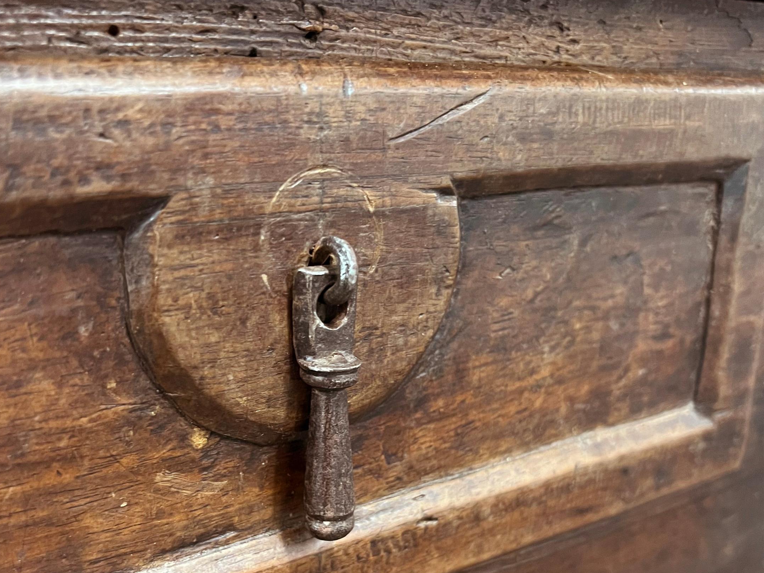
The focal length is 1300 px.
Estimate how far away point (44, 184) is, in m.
0.258
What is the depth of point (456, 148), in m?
0.304
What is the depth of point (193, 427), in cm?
29.4
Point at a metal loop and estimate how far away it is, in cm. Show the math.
Location: (336, 268)
Endpoints: (329, 236), (345, 302)
Span in pixels = sqrt((345 - 329)^2 + (302 - 236)^2) = 68 px
Physical span: about 1.5 cm
Distance from the camera = focal length * physical span / span in pixels = 1300 * 1.5 / 68 = 28.7 cm
